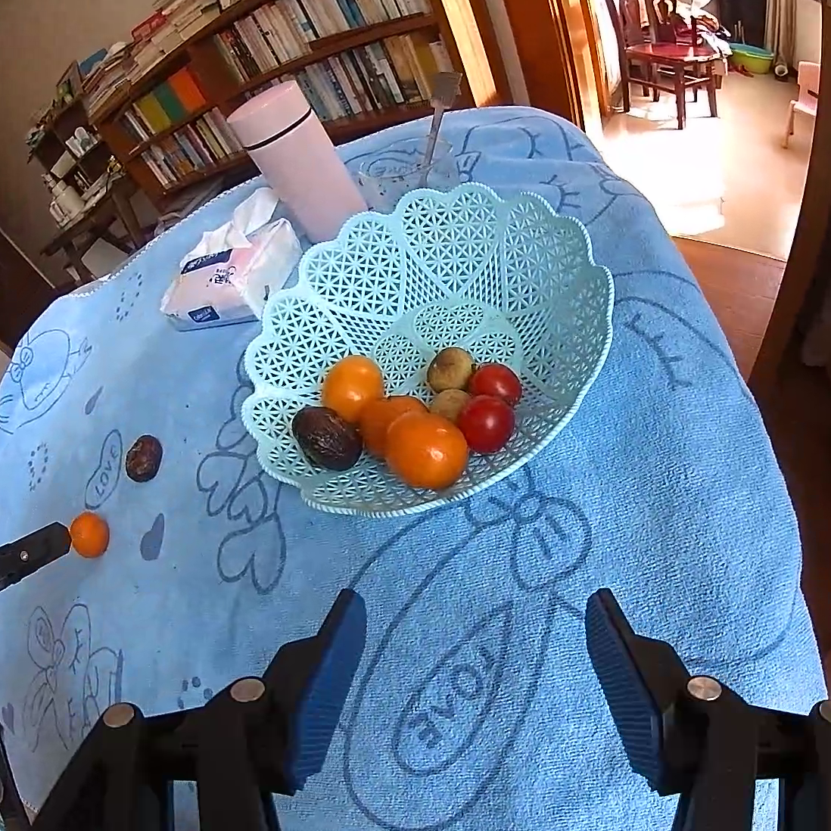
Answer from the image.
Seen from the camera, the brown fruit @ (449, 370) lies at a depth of 248 mm.
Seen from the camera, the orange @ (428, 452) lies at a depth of 206 mm.
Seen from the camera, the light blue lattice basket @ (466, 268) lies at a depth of 287 mm.
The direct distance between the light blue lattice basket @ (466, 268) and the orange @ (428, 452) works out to 153 mm.
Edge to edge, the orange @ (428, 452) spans 38 mm.
